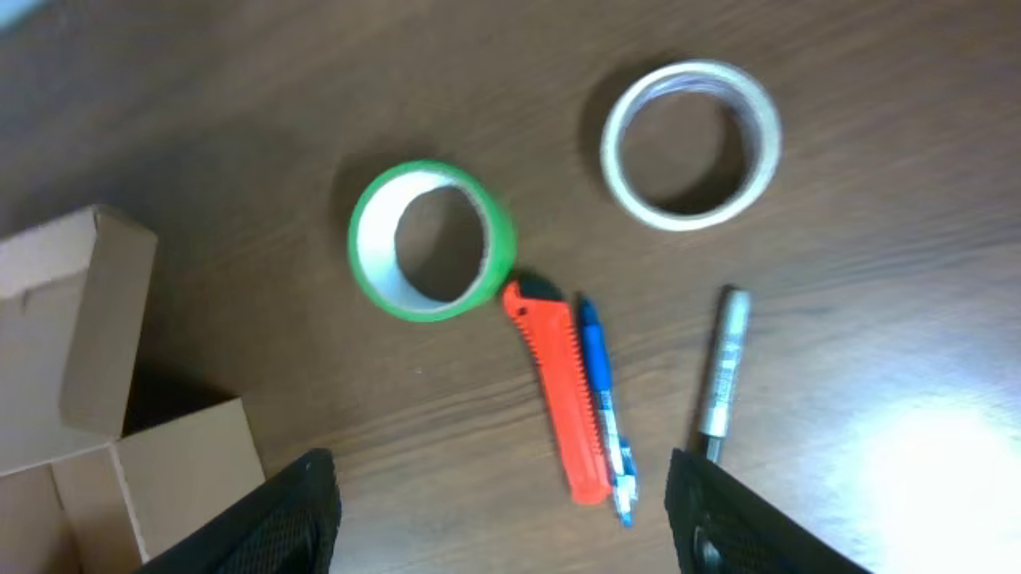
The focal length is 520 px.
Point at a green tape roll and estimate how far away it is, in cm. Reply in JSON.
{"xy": [417, 177], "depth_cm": 29.8}
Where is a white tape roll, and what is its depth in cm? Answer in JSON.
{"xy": [707, 77], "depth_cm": 28.6}
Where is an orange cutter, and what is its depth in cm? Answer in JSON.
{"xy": [536, 308], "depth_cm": 31.5}
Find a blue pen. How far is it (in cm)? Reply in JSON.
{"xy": [594, 345], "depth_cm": 31.5}
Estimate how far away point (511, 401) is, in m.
0.337
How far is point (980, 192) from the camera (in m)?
0.281
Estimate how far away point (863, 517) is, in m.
0.300
